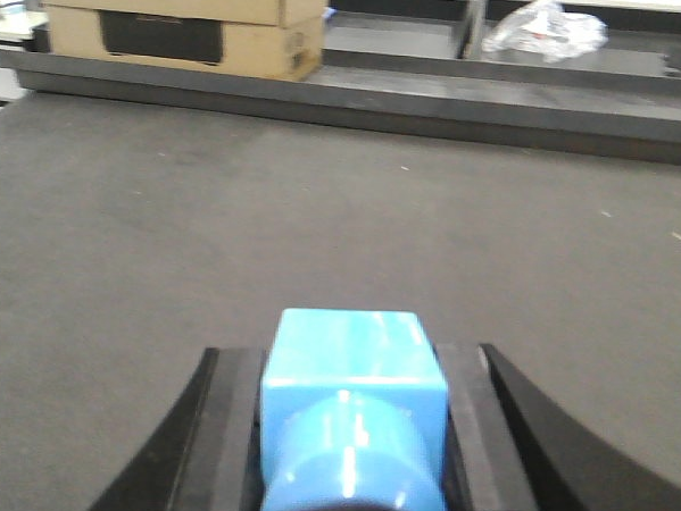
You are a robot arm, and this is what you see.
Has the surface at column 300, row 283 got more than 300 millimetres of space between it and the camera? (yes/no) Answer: yes
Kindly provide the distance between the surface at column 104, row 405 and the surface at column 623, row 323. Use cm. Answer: roughly 55.5 centimetres
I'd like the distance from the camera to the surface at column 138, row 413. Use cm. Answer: roughly 53.7 centimetres
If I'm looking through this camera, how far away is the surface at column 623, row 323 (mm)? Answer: roughly 641 millimetres
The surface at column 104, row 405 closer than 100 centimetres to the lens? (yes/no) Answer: yes
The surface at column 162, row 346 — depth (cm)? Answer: roughly 60.6 centimetres
